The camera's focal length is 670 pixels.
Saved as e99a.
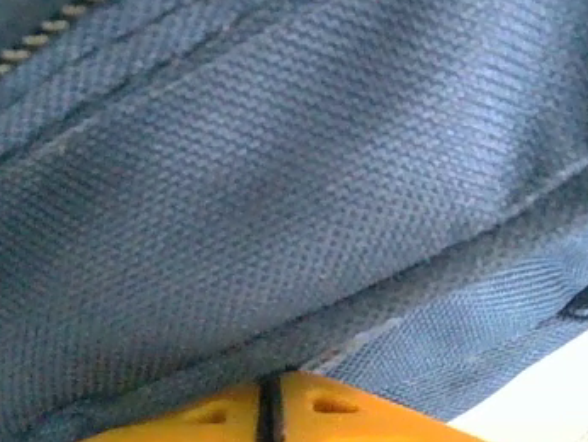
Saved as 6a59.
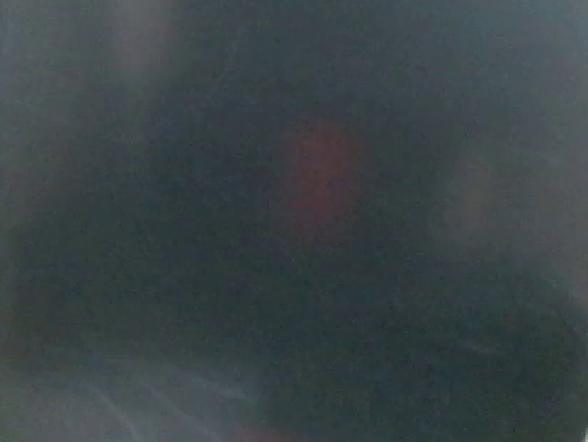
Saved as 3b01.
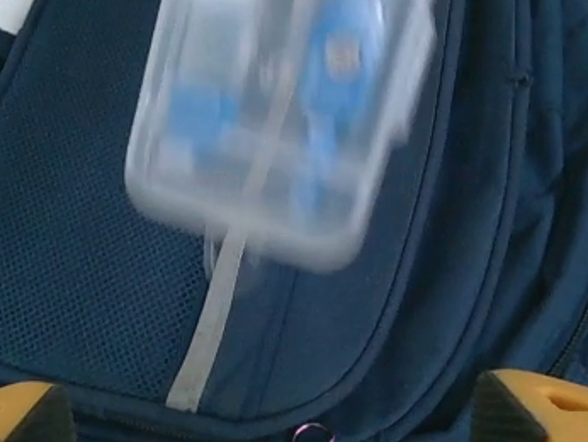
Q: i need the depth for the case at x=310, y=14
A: 10.1 centimetres
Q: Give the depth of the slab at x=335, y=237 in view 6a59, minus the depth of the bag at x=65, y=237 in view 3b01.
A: -15.7 centimetres
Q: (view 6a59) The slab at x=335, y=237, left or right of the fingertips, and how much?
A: right by 0.7 centimetres
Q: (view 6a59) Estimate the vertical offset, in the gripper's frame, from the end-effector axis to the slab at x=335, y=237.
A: up by 3.8 centimetres
